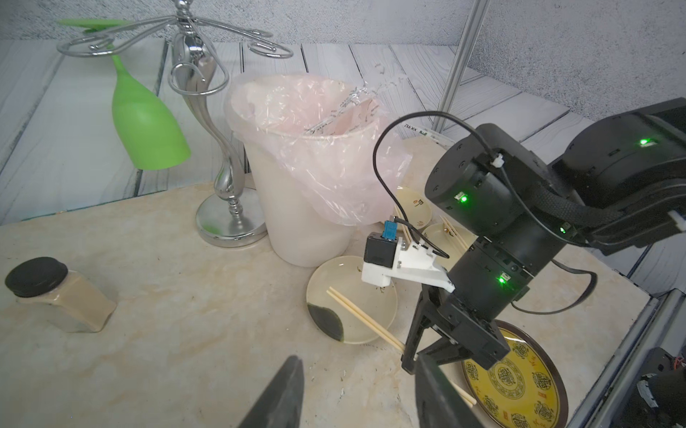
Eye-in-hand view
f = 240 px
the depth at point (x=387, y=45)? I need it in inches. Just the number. 24.5
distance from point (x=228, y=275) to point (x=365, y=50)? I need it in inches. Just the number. 22.2
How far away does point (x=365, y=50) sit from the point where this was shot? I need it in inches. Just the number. 23.8
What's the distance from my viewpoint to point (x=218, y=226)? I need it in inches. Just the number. 18.0
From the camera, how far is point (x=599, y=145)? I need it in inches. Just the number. 6.4
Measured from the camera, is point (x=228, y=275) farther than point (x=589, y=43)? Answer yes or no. No
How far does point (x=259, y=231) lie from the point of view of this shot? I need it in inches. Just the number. 18.4
